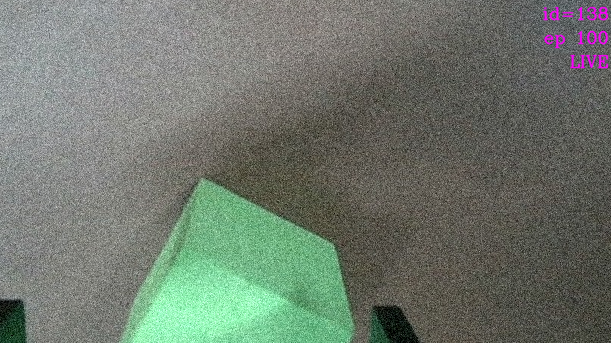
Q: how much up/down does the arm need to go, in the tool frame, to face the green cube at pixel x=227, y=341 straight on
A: Down by 0.9 cm.
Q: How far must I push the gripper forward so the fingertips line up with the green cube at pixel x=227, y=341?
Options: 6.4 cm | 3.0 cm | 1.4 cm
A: 1.4 cm
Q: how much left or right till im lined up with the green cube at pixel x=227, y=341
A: Right by 0.8 cm.
